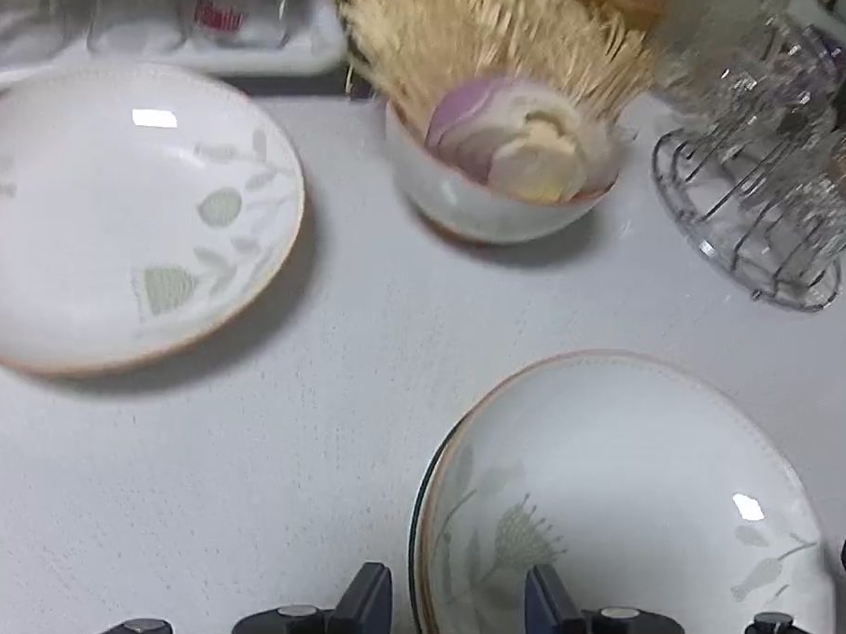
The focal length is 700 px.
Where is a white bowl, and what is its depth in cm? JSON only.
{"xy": [458, 204], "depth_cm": 30.4}
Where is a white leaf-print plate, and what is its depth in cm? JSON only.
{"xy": [100, 218], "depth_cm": 28.9}
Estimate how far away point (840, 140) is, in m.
0.34
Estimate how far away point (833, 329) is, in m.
0.44
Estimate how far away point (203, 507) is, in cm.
24.9
